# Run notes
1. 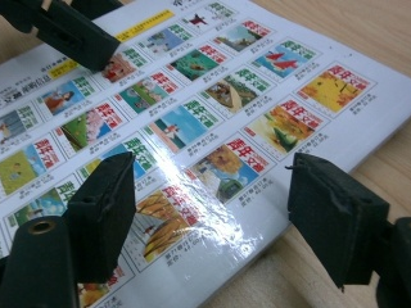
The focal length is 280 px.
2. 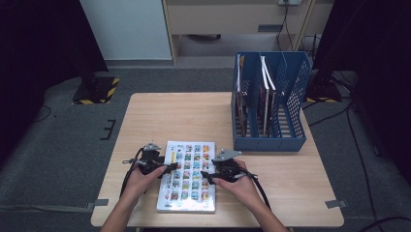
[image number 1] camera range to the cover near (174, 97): 15.0 centimeters
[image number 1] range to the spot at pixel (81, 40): 15.1 centimeters
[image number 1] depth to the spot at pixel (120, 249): 7.6 centimeters
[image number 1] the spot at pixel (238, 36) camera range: 17.6 centimeters
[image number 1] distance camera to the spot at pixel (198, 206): 11.4 centimeters
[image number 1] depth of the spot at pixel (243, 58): 16.4 centimeters
